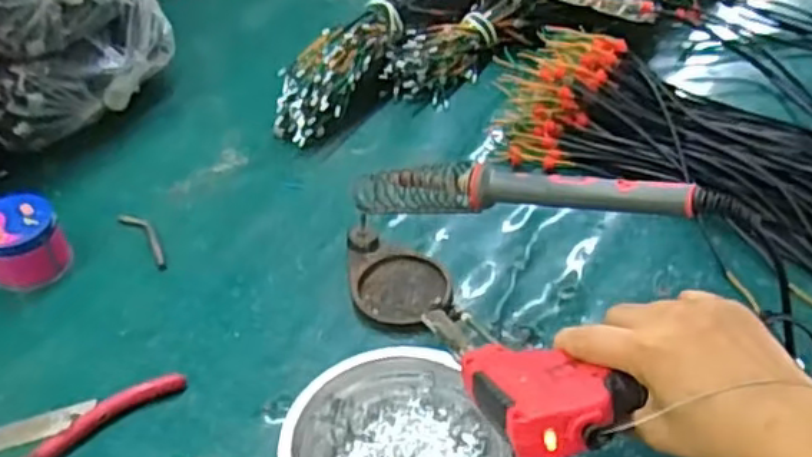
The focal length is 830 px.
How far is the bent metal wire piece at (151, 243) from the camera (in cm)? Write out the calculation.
Opposite edges: (120, 214), (166, 268)
True span ~ 5.2 cm
Span in pixels = sqrt((166 - 120)**2 + (268 - 214)**2) = 71 px
Depth = focal length * true span / span in pixels = 830 * 5.2 / 71 = 60.8 cm
